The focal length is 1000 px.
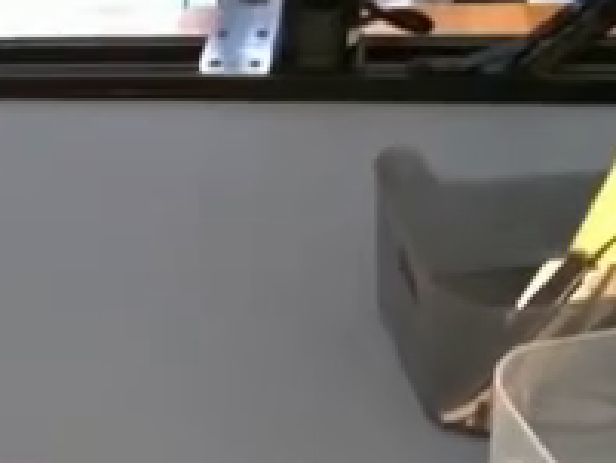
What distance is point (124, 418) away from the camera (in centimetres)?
48.2

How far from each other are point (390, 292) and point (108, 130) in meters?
0.28

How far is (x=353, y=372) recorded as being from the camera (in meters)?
0.52

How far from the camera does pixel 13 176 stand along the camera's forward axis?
66.7 cm

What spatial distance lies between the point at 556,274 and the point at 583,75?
0.28m

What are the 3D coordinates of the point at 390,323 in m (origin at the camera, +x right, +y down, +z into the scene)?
(0.040, 0.049, 0.540)

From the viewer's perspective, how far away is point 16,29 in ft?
2.75

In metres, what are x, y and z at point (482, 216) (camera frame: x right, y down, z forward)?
(0.089, -0.007, 0.571)

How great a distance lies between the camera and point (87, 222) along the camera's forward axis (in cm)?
62.4

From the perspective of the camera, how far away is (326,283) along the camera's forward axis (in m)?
0.58

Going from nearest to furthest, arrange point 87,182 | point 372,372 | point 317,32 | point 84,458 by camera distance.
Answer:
point 84,458
point 372,372
point 87,182
point 317,32

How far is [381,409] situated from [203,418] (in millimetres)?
86

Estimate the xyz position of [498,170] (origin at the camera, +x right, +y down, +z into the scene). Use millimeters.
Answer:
(115, -37, 690)

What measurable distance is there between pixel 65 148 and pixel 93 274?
15.6cm

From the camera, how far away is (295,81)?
29.87 inches

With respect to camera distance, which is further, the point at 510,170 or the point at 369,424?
the point at 510,170

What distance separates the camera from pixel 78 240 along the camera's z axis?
1.994 feet

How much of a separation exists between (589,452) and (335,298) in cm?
16.5

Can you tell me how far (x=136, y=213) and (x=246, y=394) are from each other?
0.18 meters

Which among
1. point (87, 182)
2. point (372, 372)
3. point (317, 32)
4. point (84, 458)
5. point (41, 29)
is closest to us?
point (84, 458)

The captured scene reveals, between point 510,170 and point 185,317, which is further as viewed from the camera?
point 510,170

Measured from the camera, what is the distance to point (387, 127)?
0.74 m
